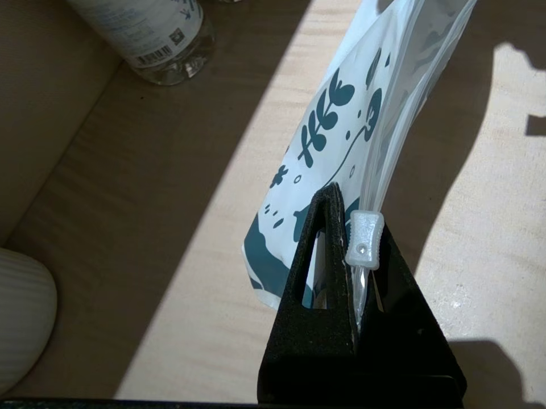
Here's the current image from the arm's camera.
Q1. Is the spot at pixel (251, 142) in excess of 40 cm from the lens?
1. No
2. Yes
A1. 1.

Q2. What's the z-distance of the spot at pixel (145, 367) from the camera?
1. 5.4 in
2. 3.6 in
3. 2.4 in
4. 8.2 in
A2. 4.

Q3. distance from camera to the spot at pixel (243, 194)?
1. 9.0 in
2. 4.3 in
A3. 1.

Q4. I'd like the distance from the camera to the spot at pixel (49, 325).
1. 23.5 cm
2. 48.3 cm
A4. 1.

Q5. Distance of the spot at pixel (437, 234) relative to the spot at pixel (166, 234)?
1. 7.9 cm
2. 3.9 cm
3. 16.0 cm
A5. 3.

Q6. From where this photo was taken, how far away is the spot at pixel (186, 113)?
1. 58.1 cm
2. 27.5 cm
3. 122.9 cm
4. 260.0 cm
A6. 2.

